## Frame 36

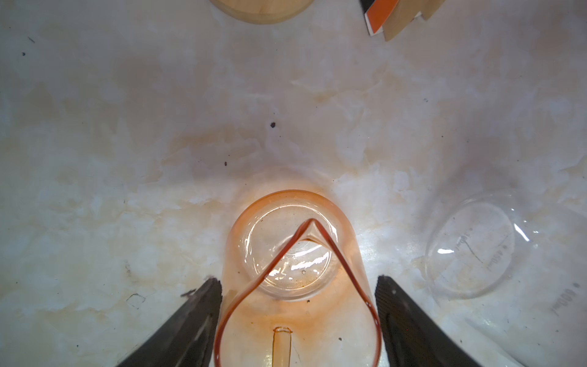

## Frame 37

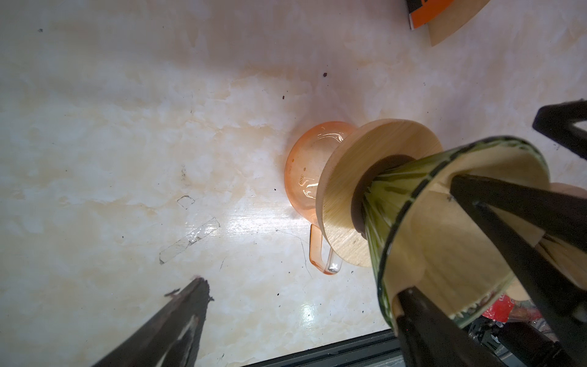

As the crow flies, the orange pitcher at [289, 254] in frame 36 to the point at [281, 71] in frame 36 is 13.9 centimetres.
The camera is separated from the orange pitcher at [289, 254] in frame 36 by 17.6 centimetres.
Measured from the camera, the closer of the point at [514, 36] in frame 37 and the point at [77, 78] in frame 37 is the point at [77, 78] in frame 37.
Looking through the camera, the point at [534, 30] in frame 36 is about 16.4 centimetres away.
